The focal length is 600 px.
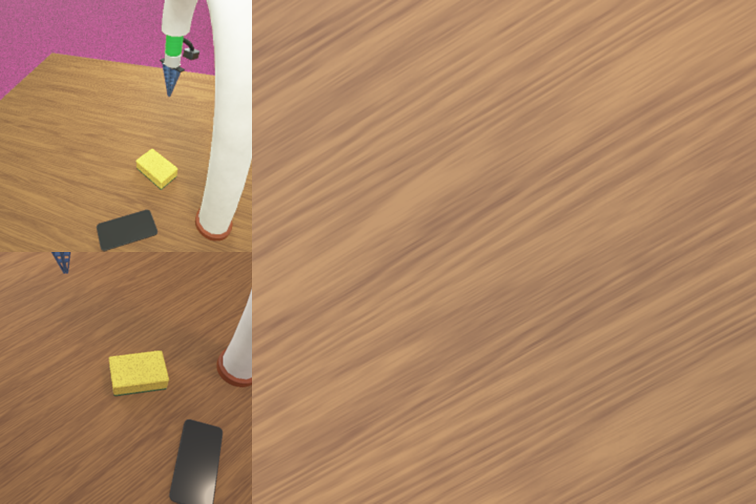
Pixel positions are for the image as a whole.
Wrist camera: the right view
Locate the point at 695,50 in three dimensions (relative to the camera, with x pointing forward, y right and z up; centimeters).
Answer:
(23.5, 7.4, 7.8)

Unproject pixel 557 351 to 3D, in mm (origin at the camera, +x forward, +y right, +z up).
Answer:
(254, 23, -42)

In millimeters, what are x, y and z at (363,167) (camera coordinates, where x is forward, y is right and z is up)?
(242, -57, 34)

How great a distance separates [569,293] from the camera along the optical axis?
0.25 meters

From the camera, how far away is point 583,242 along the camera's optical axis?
0.808 ft

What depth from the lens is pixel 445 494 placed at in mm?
264

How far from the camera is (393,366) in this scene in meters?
0.26

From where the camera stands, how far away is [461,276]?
24.9 cm

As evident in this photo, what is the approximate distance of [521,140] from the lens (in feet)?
0.79

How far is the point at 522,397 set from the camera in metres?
0.26

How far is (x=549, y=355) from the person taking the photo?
25.4 cm

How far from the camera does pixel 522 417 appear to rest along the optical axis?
0.26m
